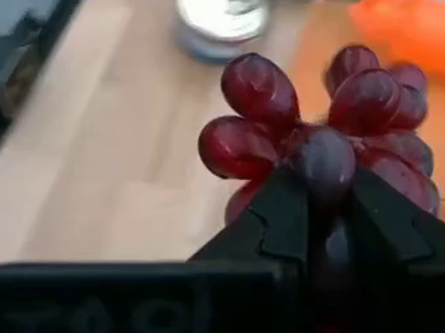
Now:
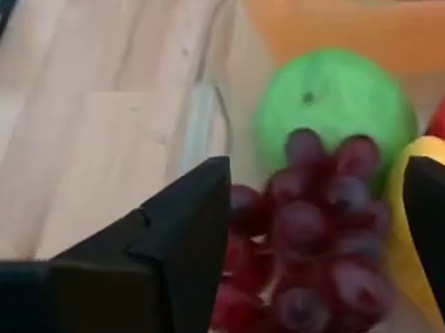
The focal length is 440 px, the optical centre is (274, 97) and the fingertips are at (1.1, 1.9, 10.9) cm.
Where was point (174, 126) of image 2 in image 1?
[201, 227]
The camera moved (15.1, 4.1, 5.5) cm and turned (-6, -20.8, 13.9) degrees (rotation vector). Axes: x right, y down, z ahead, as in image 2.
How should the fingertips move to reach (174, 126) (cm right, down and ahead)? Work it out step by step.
Same point in image 1: (201, 227)
Lens distortion: small
Without the rotation = (201, 227) rotated by (6, 20.8, -13.9) degrees = (389, 174)
Disparity in x = 389 - 174 = 215 px
Pixels from centre = 389 - 274 = 115 px
Depth = (focal length × move right - pixels from centre × move ahead) / disparity = (440 × 15.1 - 115 × 5.5) / 215 = (6644 - 632.5) / 215 = 6011.5 / 215 = 28.0 cm
Right of the camera = (x - centre x) × depth / focal length = (174 - 274) × 28.0 / 440 = -6.4 cm
Down from the camera = (y - centre y) × depth / focal length = (126 - 97) × 28.0 / 440 = 1.8 cm
From the fingertips = (right, down, depth) - fingertips = (-6.4, 1.8, 28.0) - (1.1, 1.9, 10.9) = (-7.5, -0.1, 17.1) cm
If I closed now, would that point be between the fingertips? no
